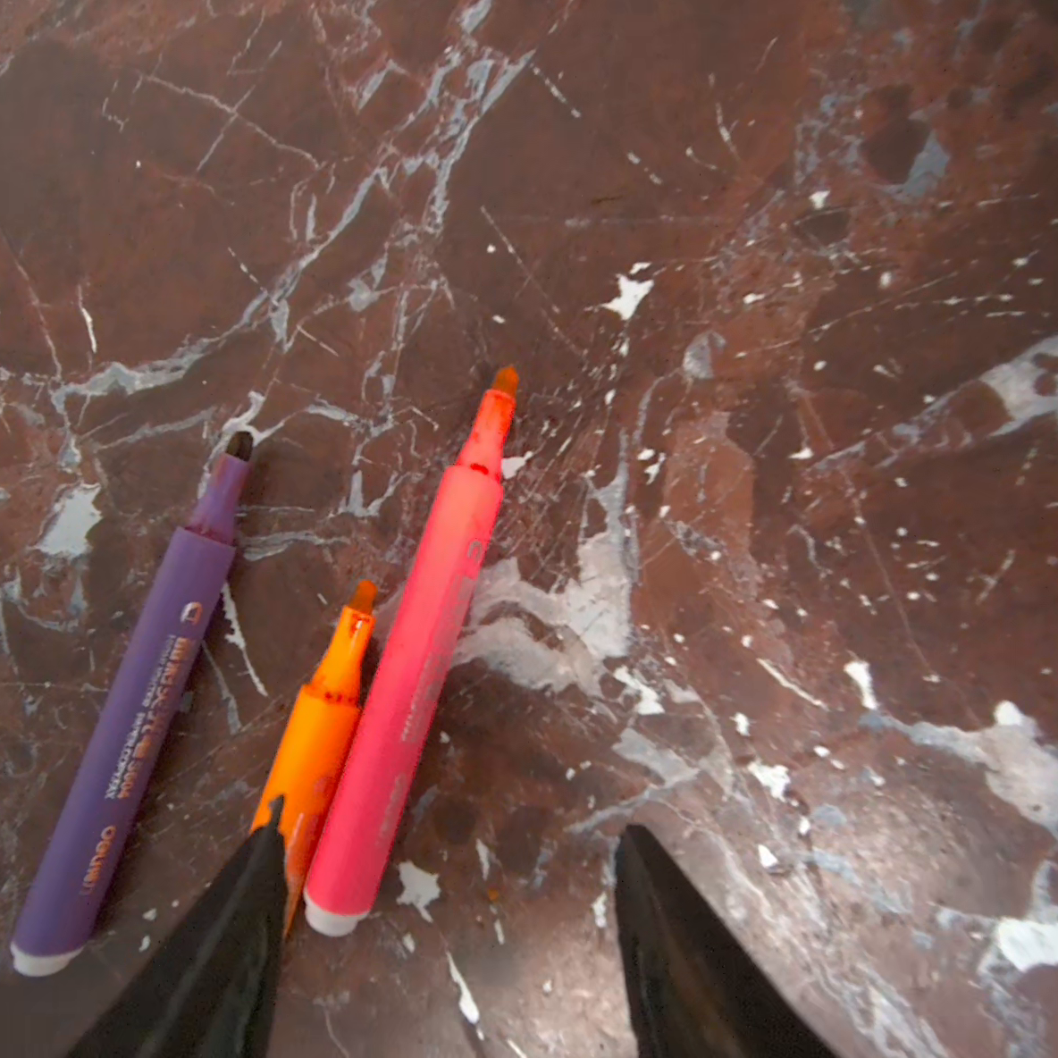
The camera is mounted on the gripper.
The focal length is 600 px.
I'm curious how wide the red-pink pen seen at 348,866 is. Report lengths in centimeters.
1.4 cm

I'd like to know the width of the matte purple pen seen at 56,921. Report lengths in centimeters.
1.5 cm

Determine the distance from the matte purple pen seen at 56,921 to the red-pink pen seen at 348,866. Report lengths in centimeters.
6.9 cm

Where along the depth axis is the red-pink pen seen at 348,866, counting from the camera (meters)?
0.127 m

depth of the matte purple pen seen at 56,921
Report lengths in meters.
0.134 m

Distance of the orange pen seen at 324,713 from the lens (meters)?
0.134 m

